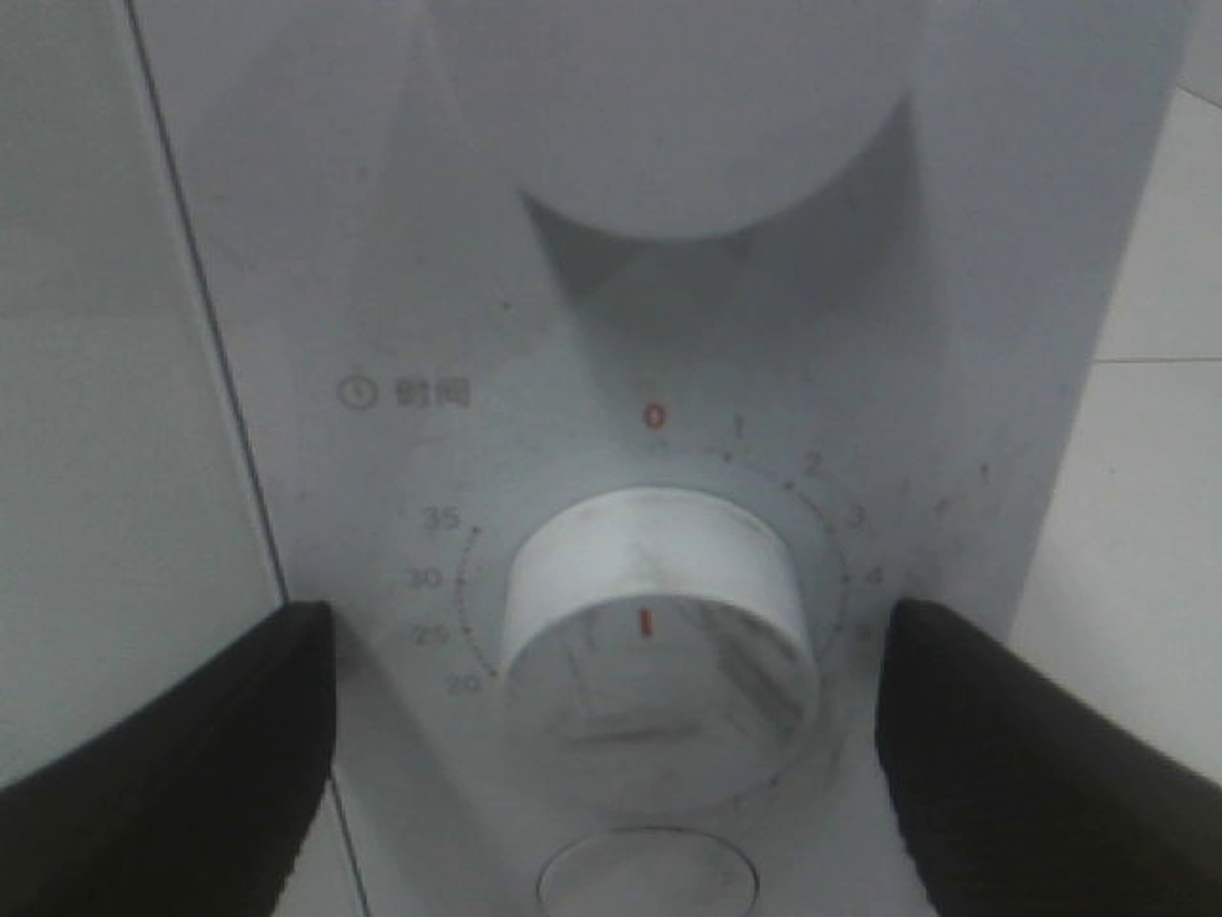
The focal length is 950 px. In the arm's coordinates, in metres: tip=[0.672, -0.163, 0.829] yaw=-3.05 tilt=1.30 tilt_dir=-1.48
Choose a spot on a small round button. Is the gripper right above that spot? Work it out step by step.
Small round button: pixel (642, 883)
Where the gripper would land: (612, 669)
Error right in the image ≈ 0.006 m
Error up in the image ≈ 0.000 m
Image right, in the arm's axes = (cos(yaw), sin(yaw)) = (cos(-3.05), sin(-3.05)) = (-0.996, -0.091)
Image up, in the arm's axes = (-sin(yaw), cos(yaw)) = (0.091, -0.996)
Move = error right · image right + error up · image up = 0.006 · (-0.996, -0.091) + 0.000 · (0.091, -0.996) = (-0.006, -0.001) m
Goal = tip + move = (0.672, -0.163) + (-0.006, -0.001) = (0.666, -0.164) m
Length of the move = √((-0.006)² + (-0.001)²) = 0.006 m
Lined up (within 0.02 m)? 0.006 < 0.02, so yes
